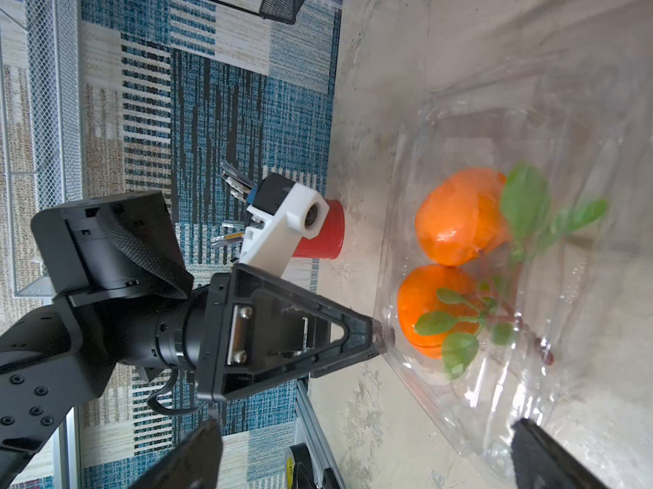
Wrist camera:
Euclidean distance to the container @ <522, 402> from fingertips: 15 centimeters
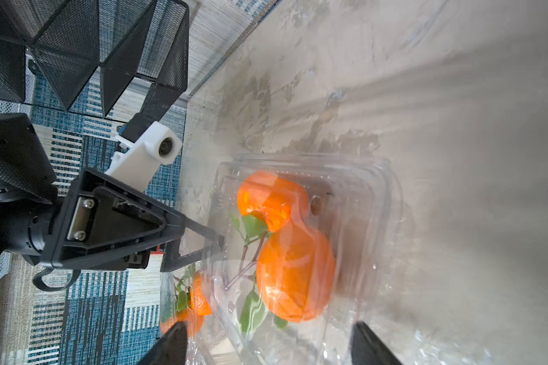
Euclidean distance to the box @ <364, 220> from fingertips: 11 centimeters
